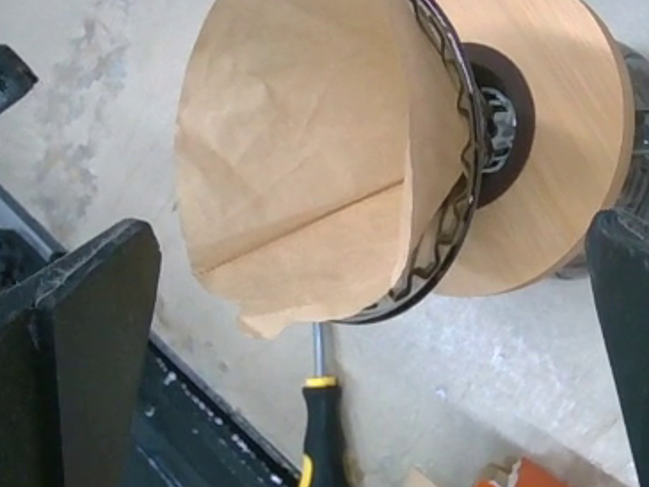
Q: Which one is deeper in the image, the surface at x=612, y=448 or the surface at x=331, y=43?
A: The surface at x=612, y=448
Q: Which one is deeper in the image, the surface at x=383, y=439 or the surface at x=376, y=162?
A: The surface at x=383, y=439
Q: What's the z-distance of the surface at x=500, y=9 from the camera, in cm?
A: Roughly 26.2 centimetres
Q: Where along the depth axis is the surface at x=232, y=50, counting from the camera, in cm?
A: Roughly 24.8 centimetres
